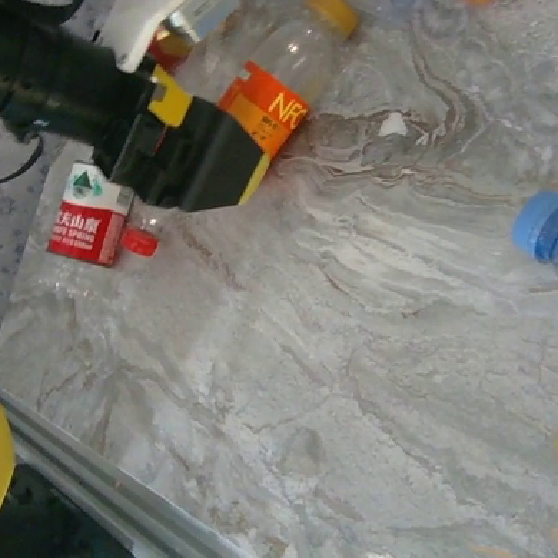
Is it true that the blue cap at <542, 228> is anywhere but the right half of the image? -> no
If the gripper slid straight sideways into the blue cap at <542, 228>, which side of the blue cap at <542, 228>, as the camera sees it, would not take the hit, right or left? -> right
